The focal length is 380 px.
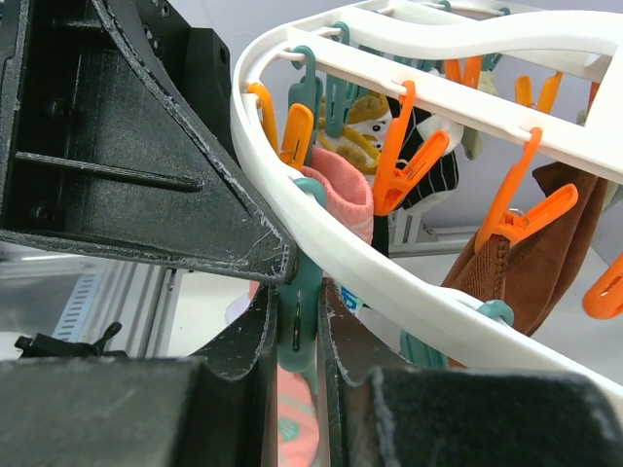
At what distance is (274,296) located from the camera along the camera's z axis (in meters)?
0.122

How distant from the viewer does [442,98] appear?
0.577ft

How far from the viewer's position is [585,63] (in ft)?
0.686

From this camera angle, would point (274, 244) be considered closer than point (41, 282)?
Yes

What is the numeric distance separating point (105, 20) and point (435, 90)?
0.136 metres

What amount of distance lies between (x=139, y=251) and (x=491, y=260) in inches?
7.33

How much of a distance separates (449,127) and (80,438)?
0.644 ft

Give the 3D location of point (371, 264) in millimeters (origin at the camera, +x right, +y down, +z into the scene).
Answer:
(17, 8, 106)

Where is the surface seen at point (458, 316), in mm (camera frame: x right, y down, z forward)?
(39, 21, 102)

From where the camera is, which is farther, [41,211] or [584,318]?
[584,318]

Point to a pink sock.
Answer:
[337,194]

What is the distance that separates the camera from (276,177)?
11.4cm

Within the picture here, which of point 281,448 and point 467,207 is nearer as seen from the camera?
point 281,448

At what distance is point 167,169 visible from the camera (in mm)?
111

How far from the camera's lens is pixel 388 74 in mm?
182

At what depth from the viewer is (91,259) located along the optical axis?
2.115 feet

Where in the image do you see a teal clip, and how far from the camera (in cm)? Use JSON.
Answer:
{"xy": [298, 292], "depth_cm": 12.1}

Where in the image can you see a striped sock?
(428, 186)

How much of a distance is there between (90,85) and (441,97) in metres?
0.143

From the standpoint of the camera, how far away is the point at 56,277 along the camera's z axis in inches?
24.40
